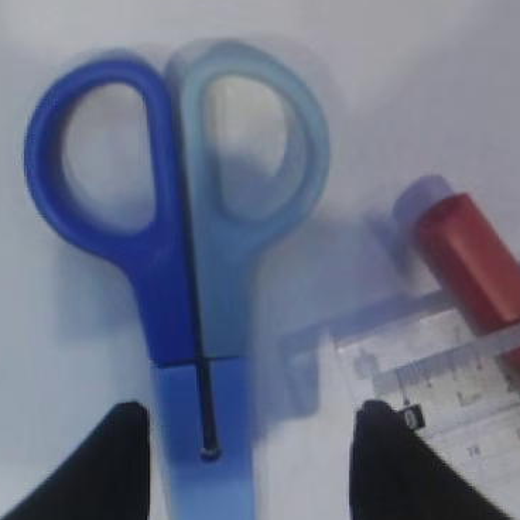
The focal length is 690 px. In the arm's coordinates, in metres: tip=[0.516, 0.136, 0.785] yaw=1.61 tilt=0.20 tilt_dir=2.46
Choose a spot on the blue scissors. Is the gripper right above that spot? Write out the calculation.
Blue scissors: pixel (190, 262)
Spot straight below the gripper: (243, 420)
Error right in the image ≈ -0.010 m
Error up in the image ≈ 0.031 m
Image right, in the arm's axes = (cos(yaw), sin(yaw)) = (cos(1.61), sin(1.61)) = (-0.039, 0.999)
Image up, in the arm's axes = (-sin(yaw), cos(yaw)) = (-0.999, -0.039)
Move = error right · image right + error up · image up = -0.010 · (-0.039, 0.999) + 0.031 · (-0.999, -0.039) = (-0.031, -0.011) m
Goal = tip + move = (0.516, 0.136) + (-0.031, -0.011) = (0.485, 0.125) m
Distance to move = √((-0.031)² + (-0.011)²) = 0.033 m
Lined up (within 0.02 m)? 0.033 ≥ 0.02, so no
